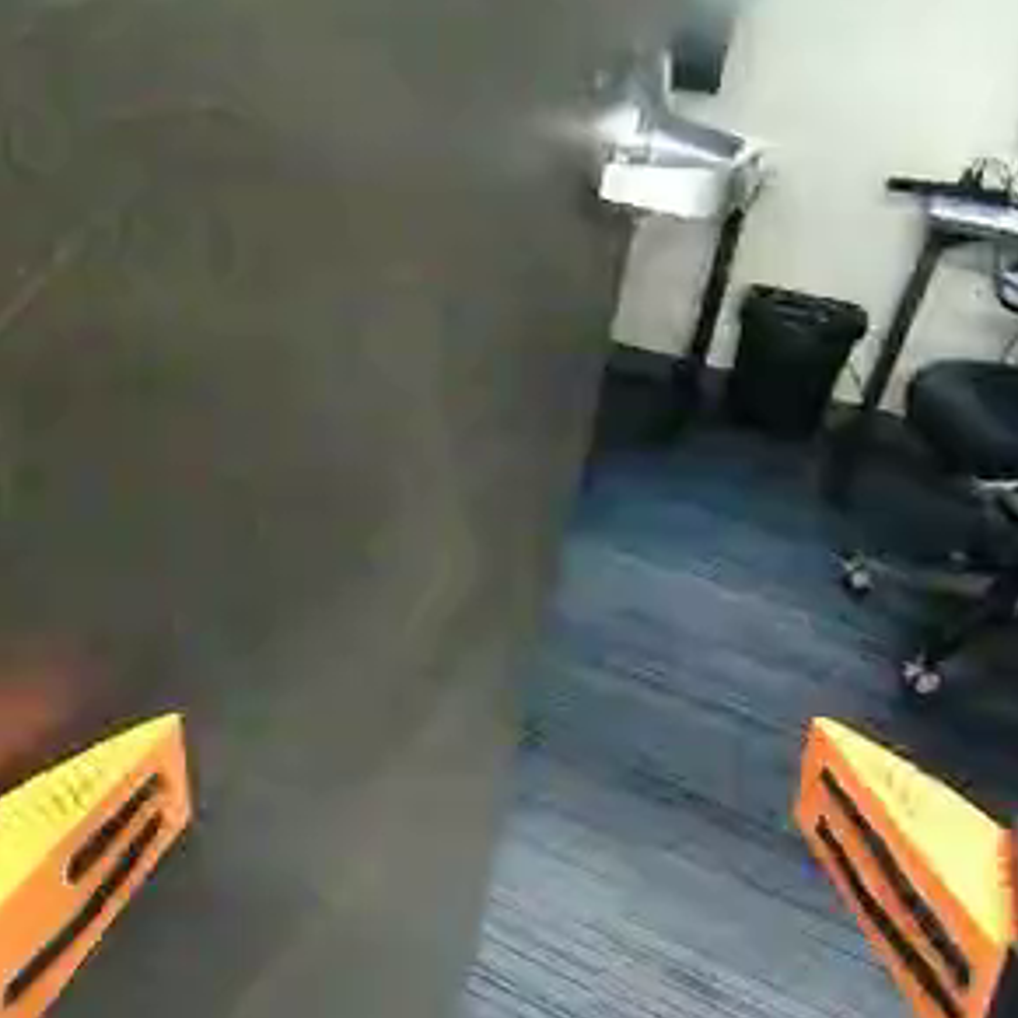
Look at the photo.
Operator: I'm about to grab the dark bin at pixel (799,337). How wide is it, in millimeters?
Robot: about 314 millimeters
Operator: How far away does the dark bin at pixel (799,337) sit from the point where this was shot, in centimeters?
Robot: about 249.6 centimeters
